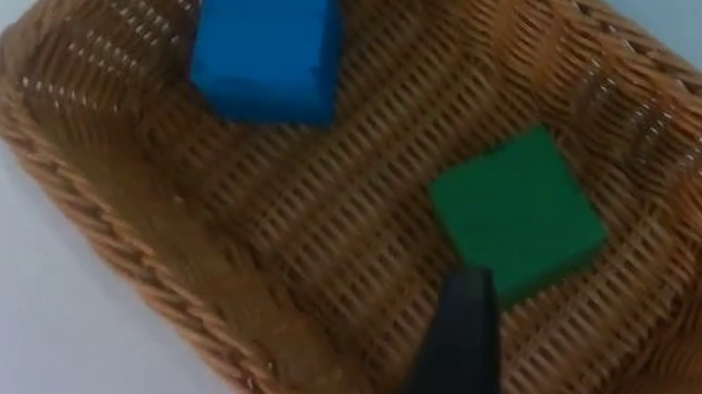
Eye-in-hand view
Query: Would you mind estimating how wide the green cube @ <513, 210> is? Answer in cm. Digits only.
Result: 4.9
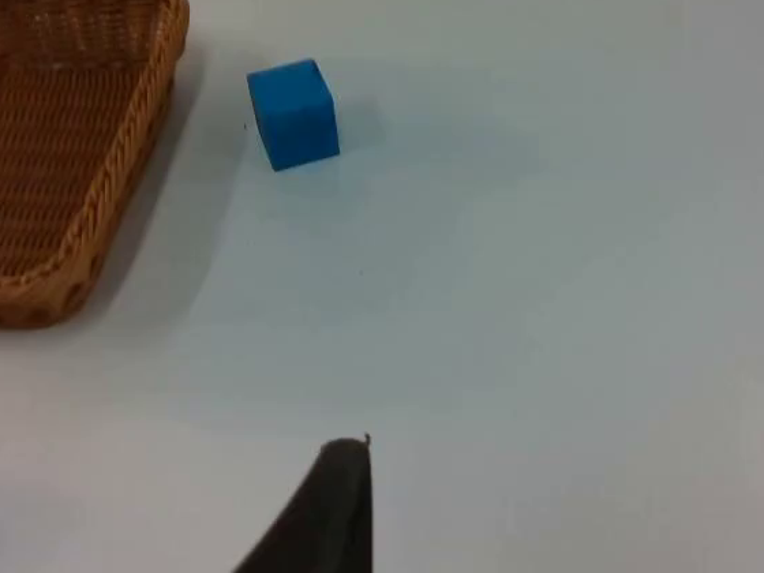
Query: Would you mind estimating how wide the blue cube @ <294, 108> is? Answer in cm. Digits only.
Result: 5.1
